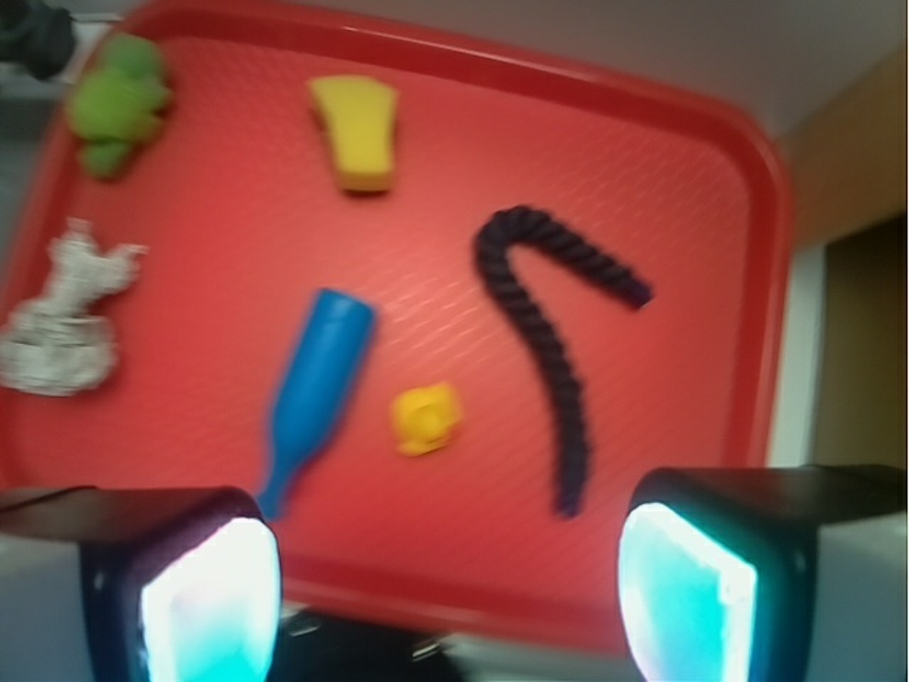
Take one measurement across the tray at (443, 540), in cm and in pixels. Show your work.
Real size ≈ 31.8 cm
Edges: (333, 610), (456, 36)
Apparent size = sqrt((456 - 333)^2 + (610 - 36)^2) = 587 px
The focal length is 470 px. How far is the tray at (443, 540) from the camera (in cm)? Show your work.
Distance from the camera = focal length * real size / apparent size = 470 * 31.8 / 587 = 25.5 cm
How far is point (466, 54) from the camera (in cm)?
26.2
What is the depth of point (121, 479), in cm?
24.5
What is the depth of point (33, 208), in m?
0.250
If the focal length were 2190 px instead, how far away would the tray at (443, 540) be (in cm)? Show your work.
Distance from the camera = focal length * real size / apparent size = 2190 * 31.8 / 587 = 118.6 cm
